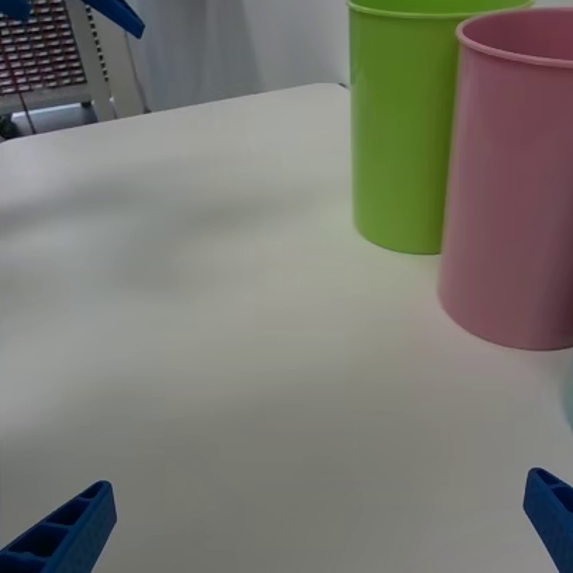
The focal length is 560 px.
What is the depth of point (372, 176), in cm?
56.3
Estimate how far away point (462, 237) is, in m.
0.449
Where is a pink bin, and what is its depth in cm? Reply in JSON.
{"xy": [548, 131], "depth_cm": 35.6}
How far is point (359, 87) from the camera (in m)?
0.521
